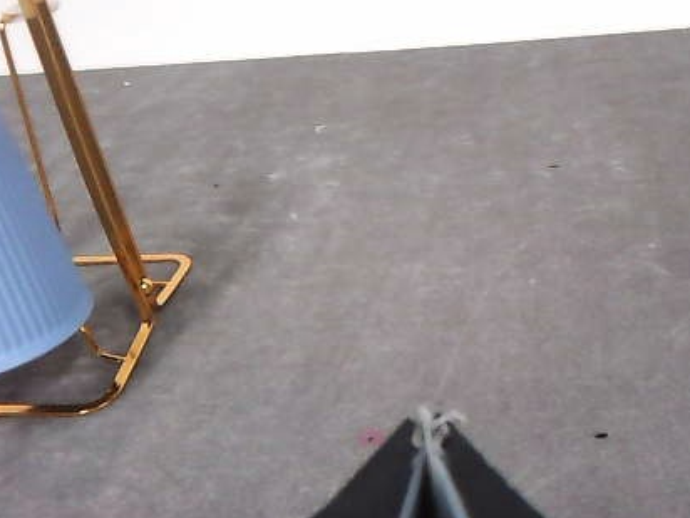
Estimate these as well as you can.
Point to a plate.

This image doesn't seem to have a plate in it.

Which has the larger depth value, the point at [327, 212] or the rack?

The point at [327, 212].

